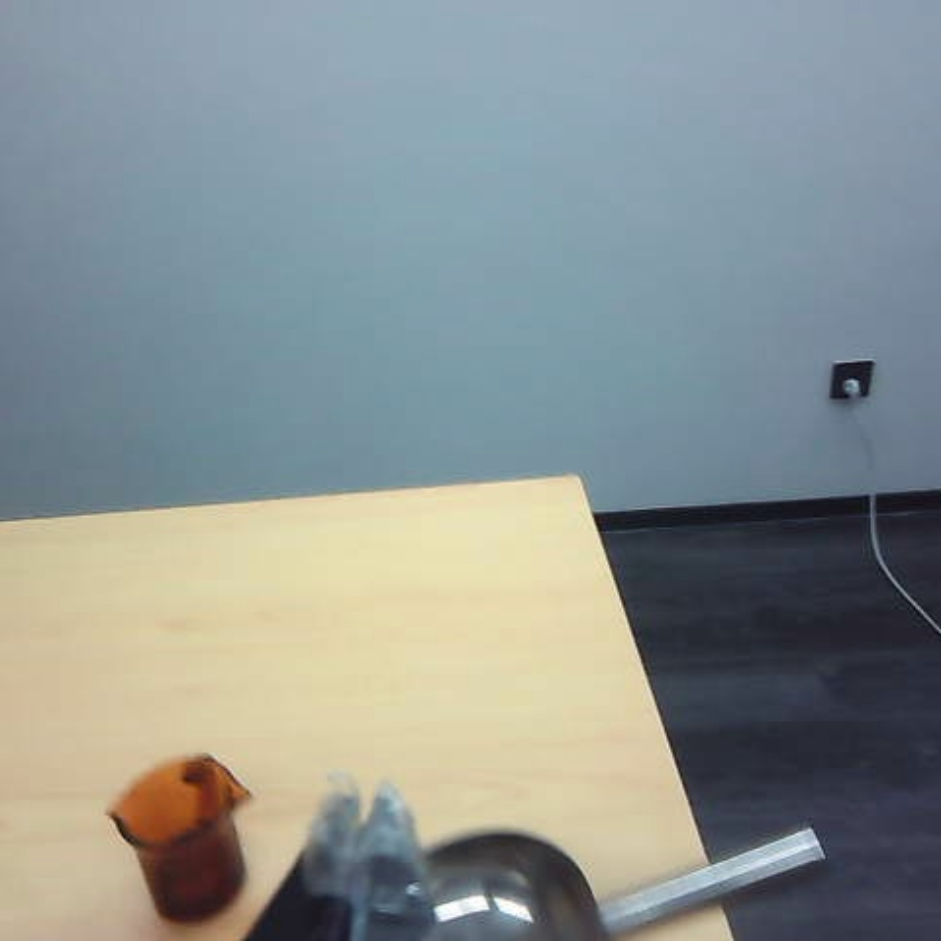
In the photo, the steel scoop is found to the right of the gripper.
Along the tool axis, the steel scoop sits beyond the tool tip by 197 mm.
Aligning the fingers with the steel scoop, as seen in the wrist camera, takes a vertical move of 310 mm down.
